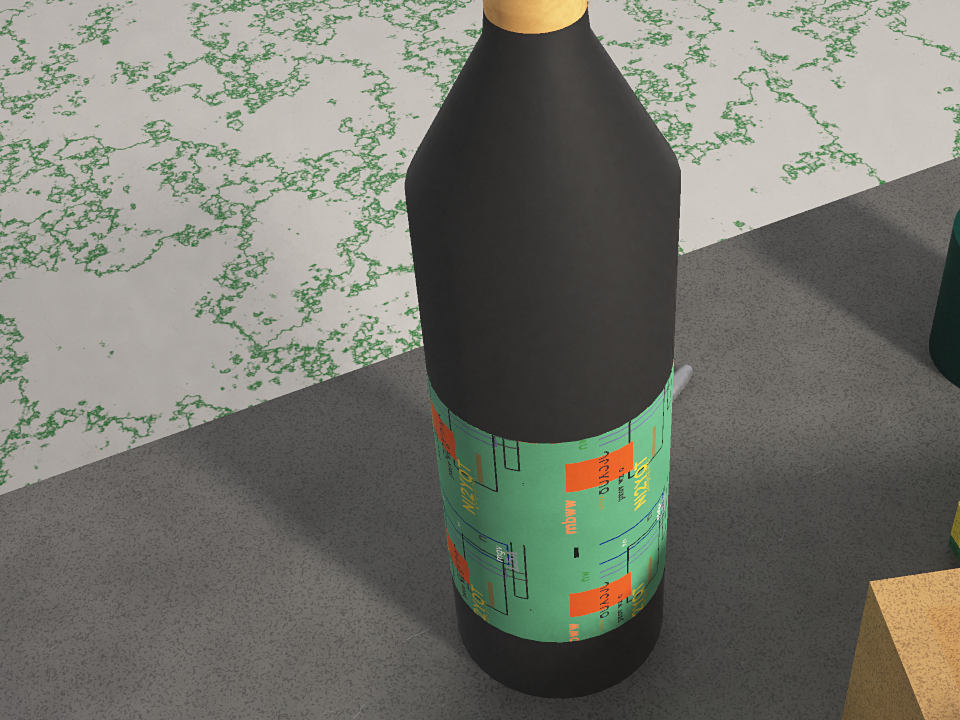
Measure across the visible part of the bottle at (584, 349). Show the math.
Actual span ≈ 8.4 cm
Endpoints: (424, 349), (673, 349)
Span in the image = 673 - 424 = 249 px
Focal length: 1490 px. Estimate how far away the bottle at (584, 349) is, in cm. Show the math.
Depth = focal length × actual span / span in the image = 1490 × 8.4 / 249 = 50.3 cm
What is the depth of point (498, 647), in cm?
59.5
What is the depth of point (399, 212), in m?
2.05
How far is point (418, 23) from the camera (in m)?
2.39
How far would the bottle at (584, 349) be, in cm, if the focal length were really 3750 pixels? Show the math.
Depth = focal length × actual span / span in the image = 3750 × 8.4 / 249 = 126.5 cm
